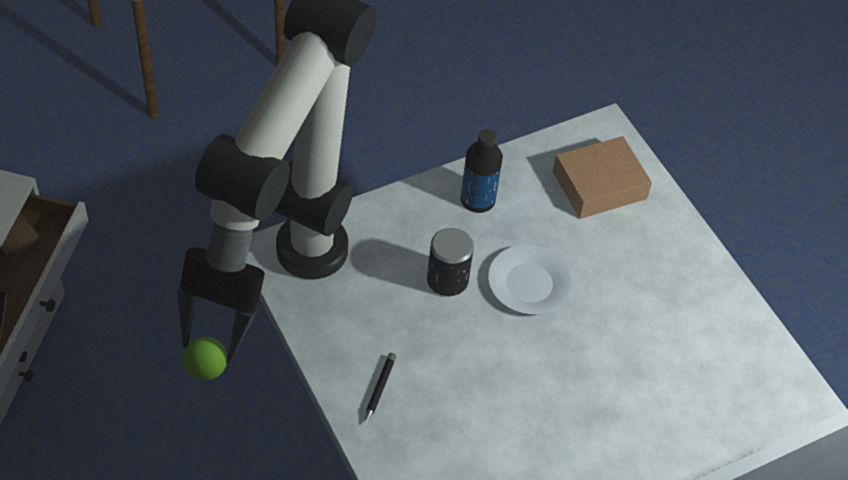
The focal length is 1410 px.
(1) which one closer to camera, the bottle @ column 481, row 173 or the surface at column 437, row 159?
Solution: The bottle @ column 481, row 173
(2) Estimate the camera's range to the plate @ column 530, row 279. I need it in metres. A rough figure will do.
Solution: Roughly 2.5 m
(3) Work out which of the can @ column 450, row 262 and the surface at column 652, row 143 is closer to the camera.
Solution: The can @ column 450, row 262
(4) In this image, which is closer: the surface at column 223, row 109 or the surface at column 713, row 345?
Solution: The surface at column 713, row 345
(5) In this picture, how far from the camera is the marker @ column 380, row 385, in metres? A rough figure will do.
Solution: Roughly 2.3 m
